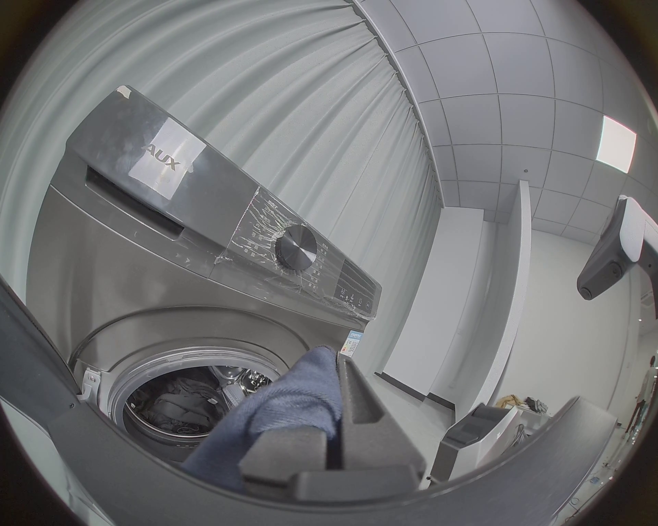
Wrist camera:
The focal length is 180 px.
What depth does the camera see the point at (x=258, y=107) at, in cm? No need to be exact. The point at (x=258, y=107) sits about 58 centimetres away.
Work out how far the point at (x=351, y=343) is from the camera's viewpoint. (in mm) 402 millimetres.
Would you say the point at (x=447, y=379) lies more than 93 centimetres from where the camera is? Yes.
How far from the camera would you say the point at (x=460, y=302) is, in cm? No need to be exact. It's roughly 213 centimetres from the lens.
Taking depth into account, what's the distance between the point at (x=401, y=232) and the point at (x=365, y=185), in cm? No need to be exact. Looks like 74 centimetres.
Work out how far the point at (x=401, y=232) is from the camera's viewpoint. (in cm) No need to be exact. The depth is 170 centimetres.
